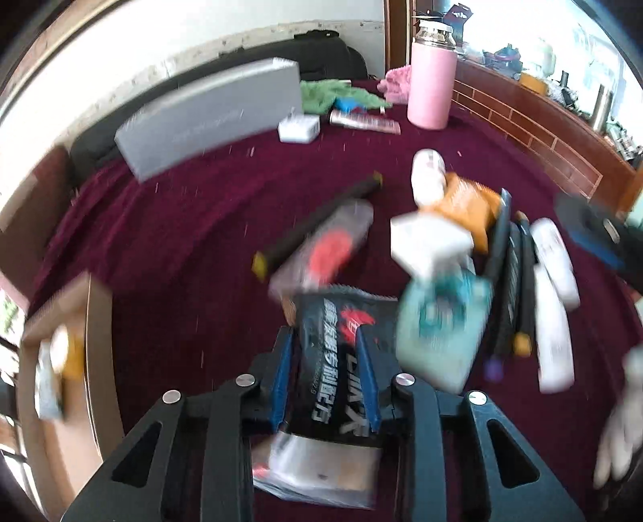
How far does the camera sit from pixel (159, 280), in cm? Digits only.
18.5
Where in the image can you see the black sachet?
(334, 357)
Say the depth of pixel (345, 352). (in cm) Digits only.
10.9
